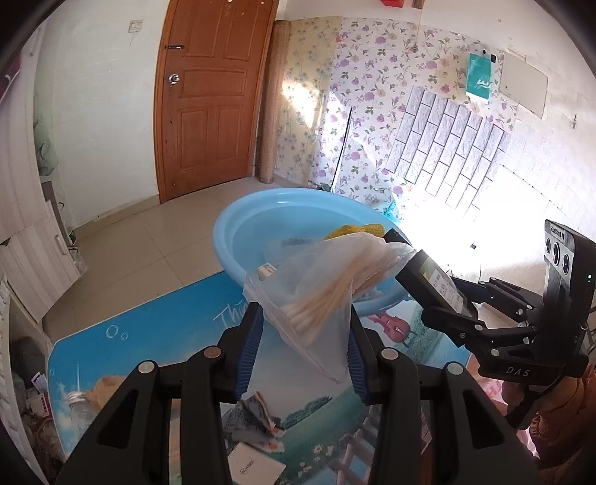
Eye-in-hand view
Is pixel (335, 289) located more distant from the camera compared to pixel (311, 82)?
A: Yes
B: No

B

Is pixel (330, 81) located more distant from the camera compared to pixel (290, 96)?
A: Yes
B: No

B

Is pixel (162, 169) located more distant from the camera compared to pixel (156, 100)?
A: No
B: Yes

B

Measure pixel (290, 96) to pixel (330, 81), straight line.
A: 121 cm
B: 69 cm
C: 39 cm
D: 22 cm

C

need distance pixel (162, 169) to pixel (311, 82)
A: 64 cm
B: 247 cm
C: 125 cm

C

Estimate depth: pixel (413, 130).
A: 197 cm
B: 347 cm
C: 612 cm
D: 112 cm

D

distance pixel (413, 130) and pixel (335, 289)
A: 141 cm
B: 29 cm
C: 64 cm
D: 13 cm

A

